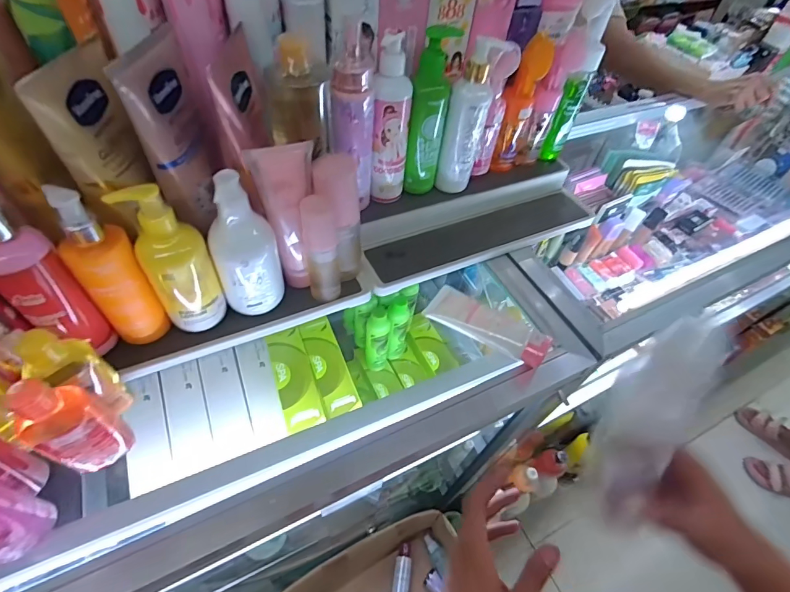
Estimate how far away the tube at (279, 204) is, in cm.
40.0
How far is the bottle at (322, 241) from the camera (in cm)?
41.6
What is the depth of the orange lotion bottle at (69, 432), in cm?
30.7
